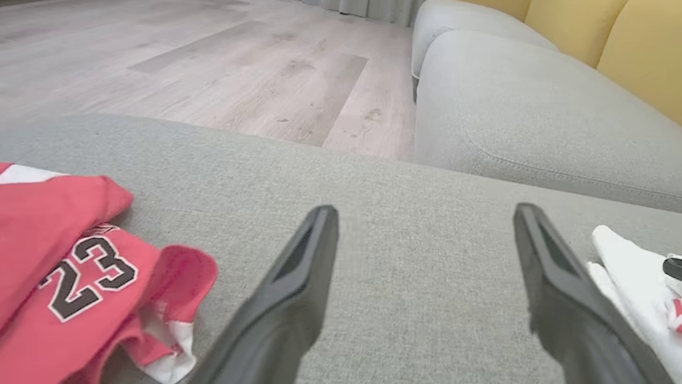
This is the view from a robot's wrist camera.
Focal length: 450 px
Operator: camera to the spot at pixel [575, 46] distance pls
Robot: ~63.6 inches
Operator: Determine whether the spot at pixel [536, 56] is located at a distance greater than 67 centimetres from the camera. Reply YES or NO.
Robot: YES
